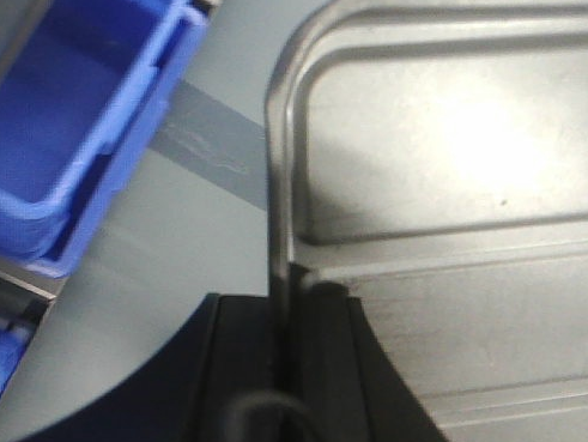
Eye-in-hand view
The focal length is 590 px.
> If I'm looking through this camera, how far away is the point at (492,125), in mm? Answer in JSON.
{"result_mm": 141}
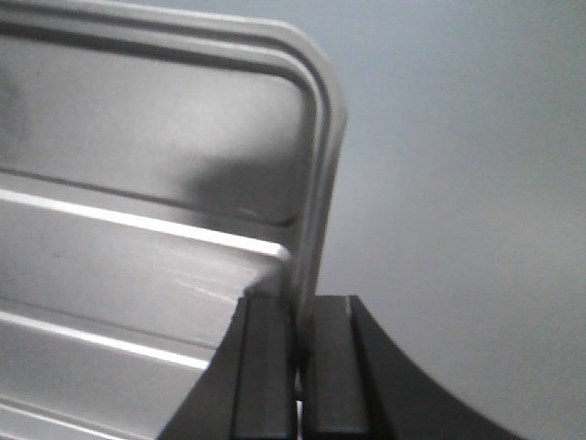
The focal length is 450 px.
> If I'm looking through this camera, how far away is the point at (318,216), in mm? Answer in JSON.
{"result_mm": 115}
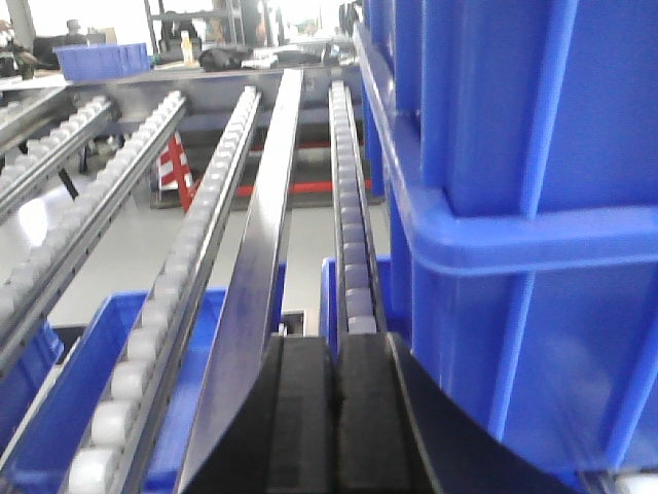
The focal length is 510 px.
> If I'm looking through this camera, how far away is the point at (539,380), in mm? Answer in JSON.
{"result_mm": 251}
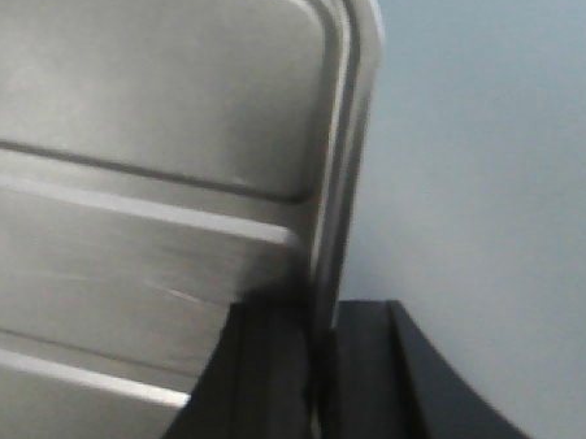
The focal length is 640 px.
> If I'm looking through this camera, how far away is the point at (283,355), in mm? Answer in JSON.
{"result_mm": 92}
